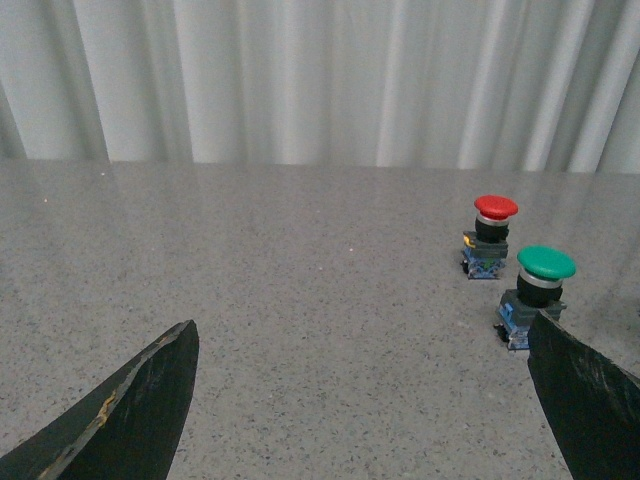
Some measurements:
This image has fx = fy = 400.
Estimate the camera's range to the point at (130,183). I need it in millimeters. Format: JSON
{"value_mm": 613}

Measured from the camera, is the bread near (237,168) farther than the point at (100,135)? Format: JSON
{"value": null}

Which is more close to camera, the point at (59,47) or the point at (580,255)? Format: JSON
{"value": "point at (580,255)"}

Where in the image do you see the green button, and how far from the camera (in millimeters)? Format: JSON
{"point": [544, 266], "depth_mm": 275}

